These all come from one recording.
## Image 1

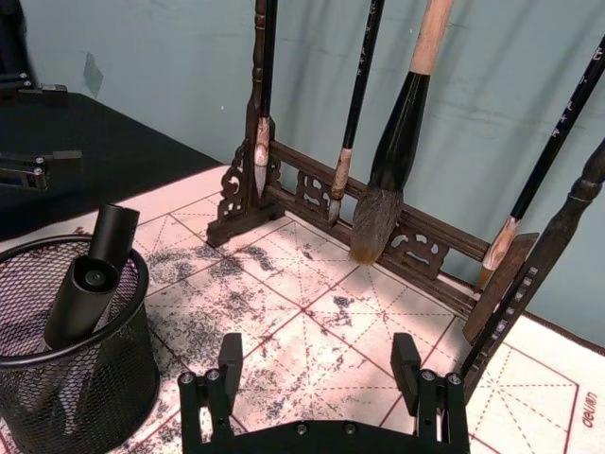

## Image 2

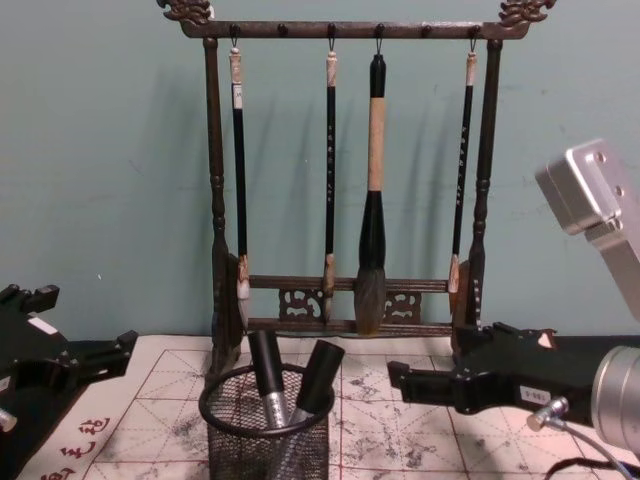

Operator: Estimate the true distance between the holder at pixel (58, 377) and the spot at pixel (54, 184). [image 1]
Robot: 34.4 centimetres
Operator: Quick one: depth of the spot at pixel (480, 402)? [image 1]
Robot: 26.4 centimetres
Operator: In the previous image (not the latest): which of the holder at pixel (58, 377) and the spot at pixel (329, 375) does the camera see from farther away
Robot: the spot at pixel (329, 375)
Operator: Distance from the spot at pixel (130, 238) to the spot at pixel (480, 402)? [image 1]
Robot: 25.7 centimetres
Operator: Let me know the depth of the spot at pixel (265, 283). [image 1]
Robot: 33.8 centimetres
